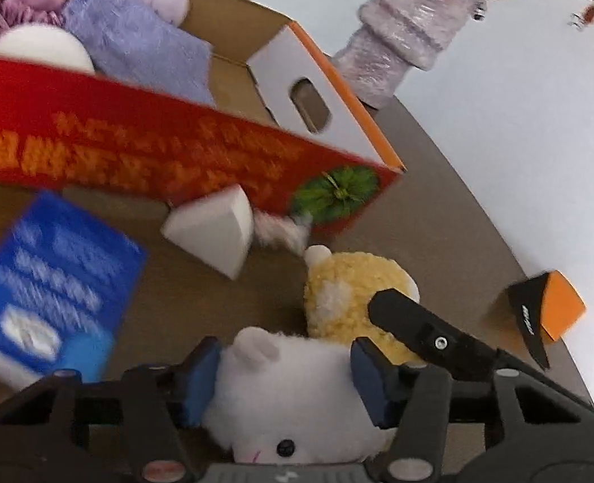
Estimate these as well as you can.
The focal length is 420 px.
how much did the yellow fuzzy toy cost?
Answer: Can't tell the price from the photo.
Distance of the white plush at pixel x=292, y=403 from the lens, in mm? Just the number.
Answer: 133
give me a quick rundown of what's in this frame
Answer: A gripper is at a white plush toy with a yellow fuzzy toy behind it, next to a blue packet and an open red cardboard box with soft items inside, all on a brown surface.
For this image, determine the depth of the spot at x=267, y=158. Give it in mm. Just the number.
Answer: 210
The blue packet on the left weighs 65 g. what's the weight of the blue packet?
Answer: 65 g
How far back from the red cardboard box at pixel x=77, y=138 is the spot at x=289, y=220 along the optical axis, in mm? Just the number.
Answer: 99
